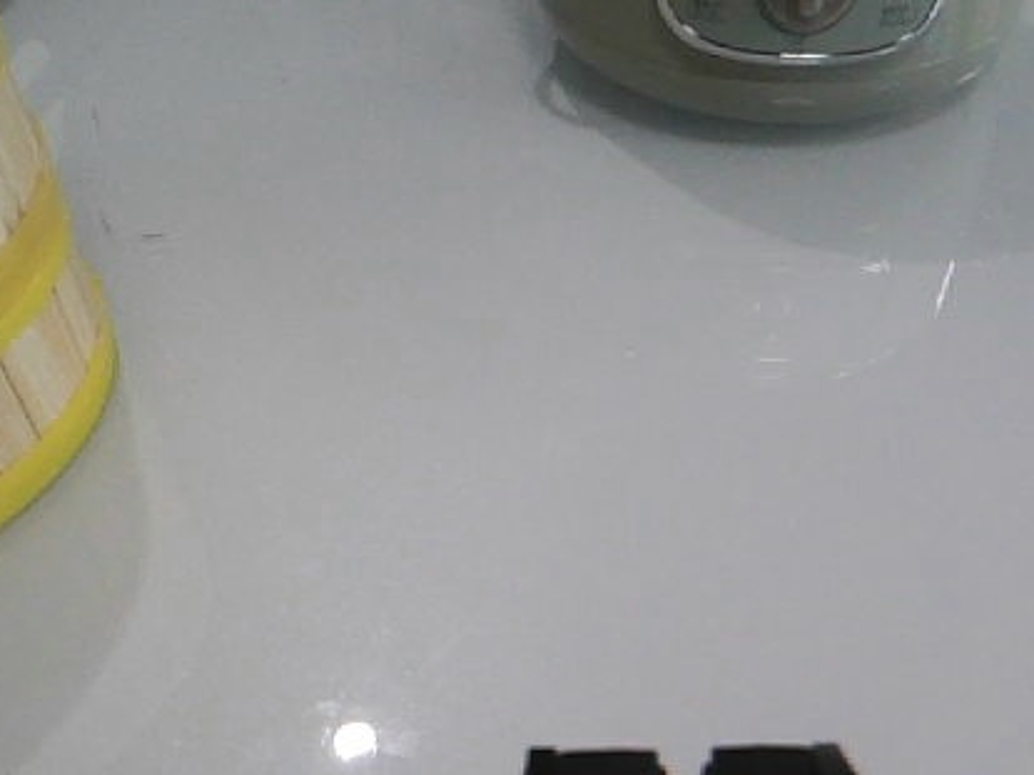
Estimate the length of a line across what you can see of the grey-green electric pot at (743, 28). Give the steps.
True span ≈ 20.5 cm
Edge pixels: (559, 31), (1005, 31)
Span in pixels = 1005 − 559 = 446 px
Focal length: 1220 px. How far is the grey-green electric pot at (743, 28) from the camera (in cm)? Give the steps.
Distance from the camera = focal length × true span / span in pixels = 1220 × 20.5 / 446 = 56.1 cm
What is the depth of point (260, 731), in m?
0.352
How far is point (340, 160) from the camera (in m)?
0.559
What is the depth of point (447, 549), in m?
0.398
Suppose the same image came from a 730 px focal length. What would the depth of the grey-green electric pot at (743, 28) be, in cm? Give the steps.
Distance from the camera = focal length × true span / span in pixels = 730 × 20.5 / 446 = 33.6 cm
